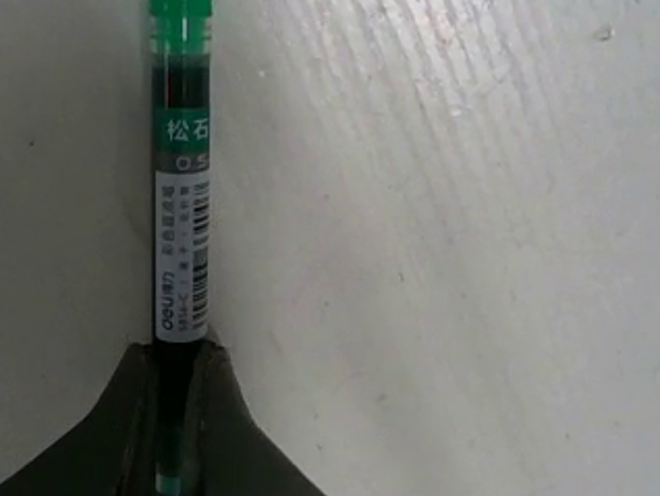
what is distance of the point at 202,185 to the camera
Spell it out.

thirteen centimetres

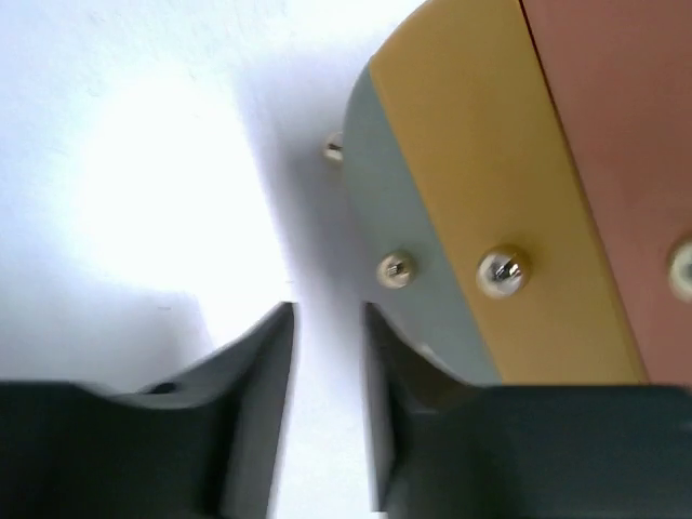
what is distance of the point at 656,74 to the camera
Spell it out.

twelve centimetres

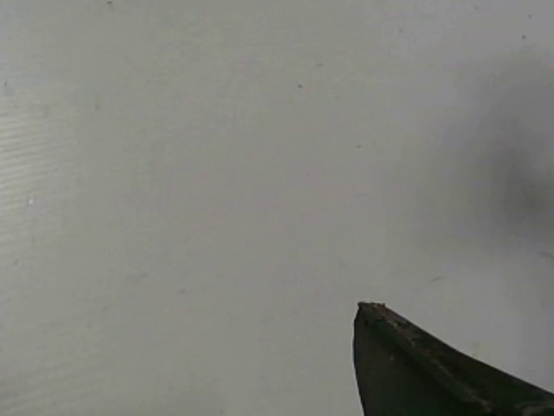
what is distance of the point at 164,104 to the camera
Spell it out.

thirty-two centimetres

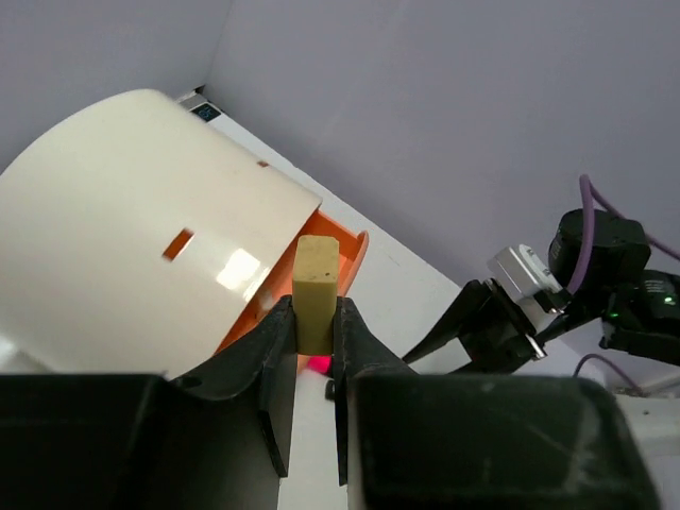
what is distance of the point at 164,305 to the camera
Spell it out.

twenty-five centimetres

